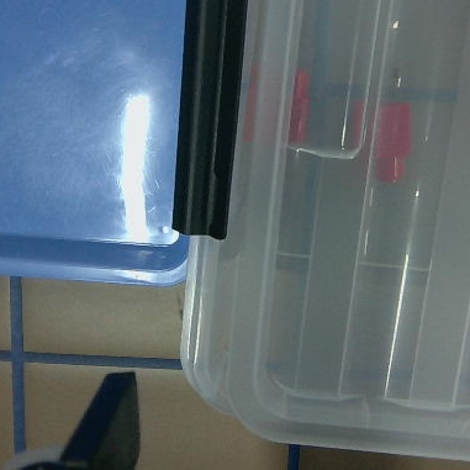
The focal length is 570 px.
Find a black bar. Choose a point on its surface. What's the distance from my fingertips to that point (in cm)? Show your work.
Where the fingertips would meet: at (309, 381), depth ≈ 16.0 cm
Black bar: at (212, 64), depth ≈ 25.9 cm
Forward = object depth - fingertip depth = 25.9 - 16.0 = 9.9 cm
Right of the fingertips ≈ -3.6 cm
Down from the fingertips ≈ -10.8 cm
Distance = sqrt(forward^2 + right^2 + down^2) = sqrt(9.9^2 + (-3.6)^2 + (-10.8)^2) = 15.1 cm
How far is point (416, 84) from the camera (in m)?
0.440
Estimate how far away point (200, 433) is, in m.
0.497
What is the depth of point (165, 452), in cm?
50.0
